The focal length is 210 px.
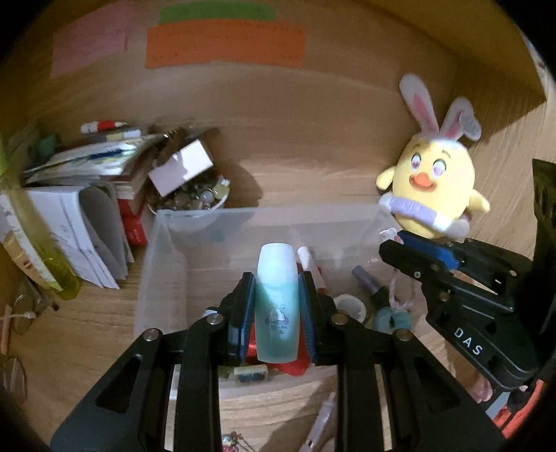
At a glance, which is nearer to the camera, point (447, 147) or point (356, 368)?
point (356, 368)

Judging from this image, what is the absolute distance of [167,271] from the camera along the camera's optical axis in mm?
179

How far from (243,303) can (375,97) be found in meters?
0.342

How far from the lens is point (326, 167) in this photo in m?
0.344

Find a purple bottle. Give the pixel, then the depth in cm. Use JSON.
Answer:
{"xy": [365, 280], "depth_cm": 22.2}

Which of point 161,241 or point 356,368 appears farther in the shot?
point 161,241

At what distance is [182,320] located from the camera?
17.7 cm

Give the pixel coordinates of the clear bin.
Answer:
[163,264]

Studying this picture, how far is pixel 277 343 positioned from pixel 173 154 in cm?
20.6

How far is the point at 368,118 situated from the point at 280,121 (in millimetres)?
147

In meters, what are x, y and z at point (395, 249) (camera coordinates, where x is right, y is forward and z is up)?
(0.084, 0.136, -0.018)

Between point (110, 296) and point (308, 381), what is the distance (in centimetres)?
23.0

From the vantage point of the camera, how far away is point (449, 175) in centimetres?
23.4

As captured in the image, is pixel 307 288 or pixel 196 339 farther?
pixel 307 288

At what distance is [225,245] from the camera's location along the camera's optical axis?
0.229 meters

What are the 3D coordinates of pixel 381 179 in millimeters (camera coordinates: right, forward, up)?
(196, 365, 85)

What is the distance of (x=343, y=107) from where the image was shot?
277 mm

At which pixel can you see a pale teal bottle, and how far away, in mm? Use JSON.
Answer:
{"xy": [277, 313], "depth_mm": 106}

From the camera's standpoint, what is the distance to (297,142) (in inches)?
11.96

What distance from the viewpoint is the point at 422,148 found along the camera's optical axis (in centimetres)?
26.6
